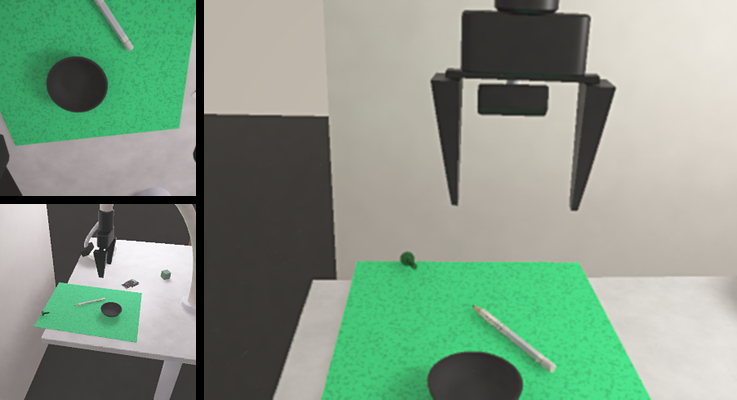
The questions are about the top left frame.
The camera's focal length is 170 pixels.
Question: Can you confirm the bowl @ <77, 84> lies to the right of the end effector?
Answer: no

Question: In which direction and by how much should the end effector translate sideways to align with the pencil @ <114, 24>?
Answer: right by 2.4 cm

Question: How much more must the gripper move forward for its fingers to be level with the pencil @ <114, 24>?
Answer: about 17.3 cm

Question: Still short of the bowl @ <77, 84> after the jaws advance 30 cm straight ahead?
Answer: no

